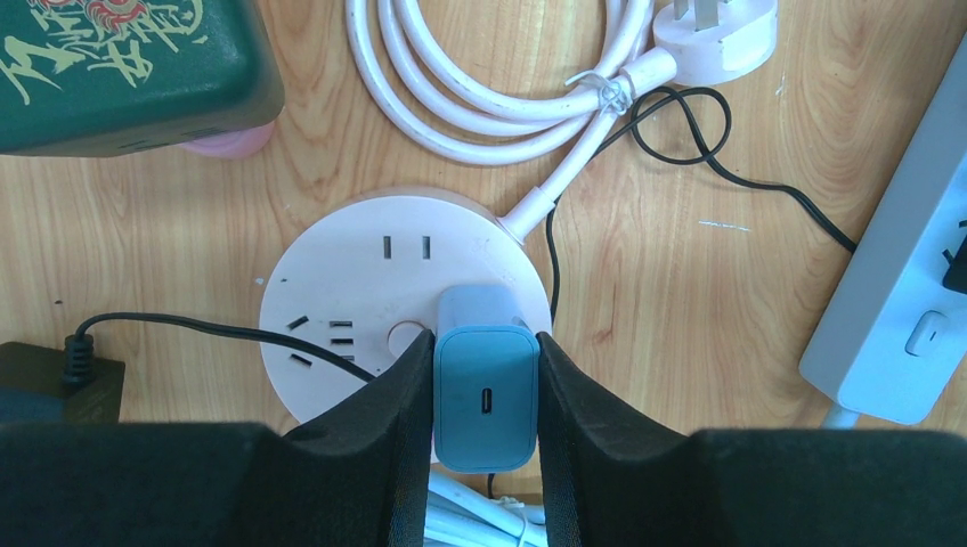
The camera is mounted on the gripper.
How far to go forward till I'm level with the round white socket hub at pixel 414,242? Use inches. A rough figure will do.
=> 1 in.
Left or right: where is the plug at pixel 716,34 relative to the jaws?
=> Right.
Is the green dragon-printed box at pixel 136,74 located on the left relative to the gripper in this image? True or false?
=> True.
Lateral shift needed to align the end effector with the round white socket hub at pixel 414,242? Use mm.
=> Left: 25 mm.
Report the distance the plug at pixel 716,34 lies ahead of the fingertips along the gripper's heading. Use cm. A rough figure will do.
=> 7 cm.
